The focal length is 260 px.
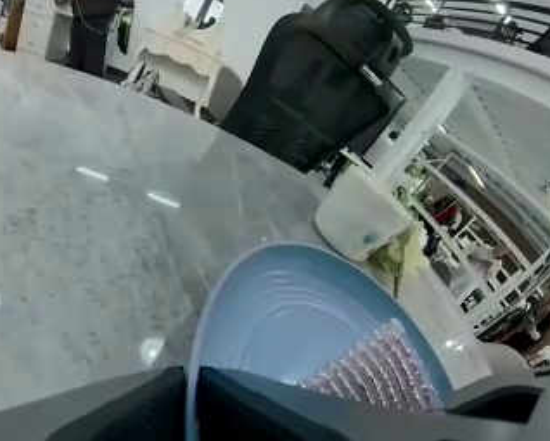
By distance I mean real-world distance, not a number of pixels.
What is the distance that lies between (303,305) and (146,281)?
0.117m

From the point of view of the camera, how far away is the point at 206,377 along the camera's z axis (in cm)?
9.1

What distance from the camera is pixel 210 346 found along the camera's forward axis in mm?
120

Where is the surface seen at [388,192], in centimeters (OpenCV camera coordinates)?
(16.0, -3.9, 37.8)

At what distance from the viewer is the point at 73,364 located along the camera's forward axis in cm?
7.6

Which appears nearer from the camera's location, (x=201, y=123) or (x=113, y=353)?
(x=113, y=353)

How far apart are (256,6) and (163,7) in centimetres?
109.2

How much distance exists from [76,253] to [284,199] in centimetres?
28.3

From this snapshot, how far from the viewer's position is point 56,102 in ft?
0.694

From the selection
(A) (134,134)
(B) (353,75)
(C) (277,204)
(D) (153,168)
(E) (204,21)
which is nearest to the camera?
(D) (153,168)

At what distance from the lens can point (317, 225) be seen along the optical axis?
0.353 meters

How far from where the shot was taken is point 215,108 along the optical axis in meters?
1.319

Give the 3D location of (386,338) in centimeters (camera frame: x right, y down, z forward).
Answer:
(6.4, 6.2, 13.9)

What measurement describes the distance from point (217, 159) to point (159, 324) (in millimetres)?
251

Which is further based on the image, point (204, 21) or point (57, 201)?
point (204, 21)

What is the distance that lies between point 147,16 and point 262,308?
3534 mm

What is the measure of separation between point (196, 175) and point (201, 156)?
59 millimetres

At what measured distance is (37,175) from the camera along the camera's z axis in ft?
0.427

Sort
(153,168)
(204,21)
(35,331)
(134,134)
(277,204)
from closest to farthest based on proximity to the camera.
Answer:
(35,331)
(153,168)
(134,134)
(277,204)
(204,21)

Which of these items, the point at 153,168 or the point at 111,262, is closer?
the point at 111,262

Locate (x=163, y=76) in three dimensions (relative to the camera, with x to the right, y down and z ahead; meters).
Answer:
(-1.188, -1.712, 2.651)

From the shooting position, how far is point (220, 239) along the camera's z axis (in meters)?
0.208

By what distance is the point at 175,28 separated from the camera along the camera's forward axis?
2.538m
